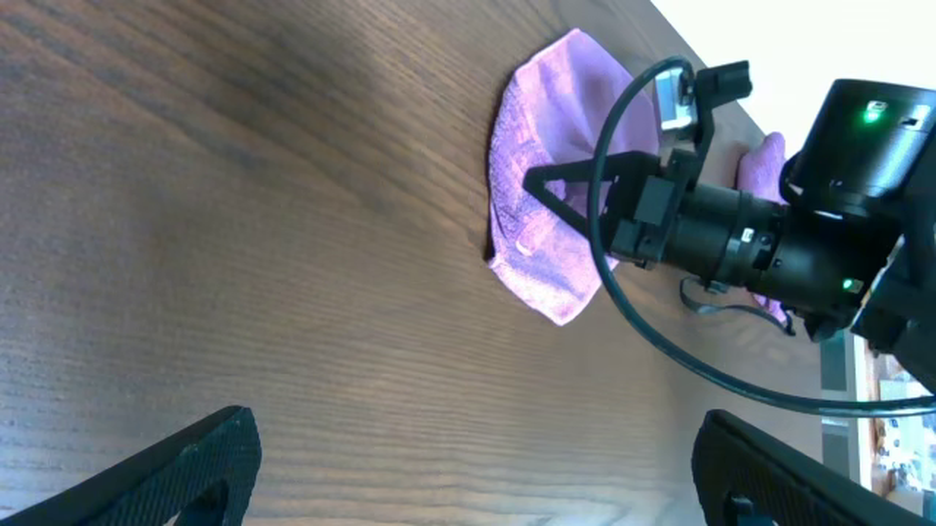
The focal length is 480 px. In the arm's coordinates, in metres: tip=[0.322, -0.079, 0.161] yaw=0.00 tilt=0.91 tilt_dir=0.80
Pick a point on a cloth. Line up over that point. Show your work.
Cloth: pixel (566, 85)
Where the gripper would land: (224, 372)
Gap right in the picture ≈ 0.246 m
Gap up in the picture ≈ 0.229 m
Picture right, in the arm's axes = (cos(yaw), sin(yaw)) = (cos(0.00), sin(0.00)) = (1.000, 0.000)
Picture up, in the arm's axes = (-sin(yaw), cos(yaw)) = (0.000, 1.000)
Move = gap right * picture right + gap up * picture up = 0.246 * (1.000, 0.000) + 0.229 * (0.000, 1.000) = (0.246, 0.229) m
Goal = tip + move = (0.322, -0.079) + (0.246, 0.229) = (0.568, 0.150) m
Distance to move = sqrt(0.246^2 + 0.229^2) = 0.336 m
Lined up to begin with (within 0.02 m)? 0.336 >= 0.02, so no
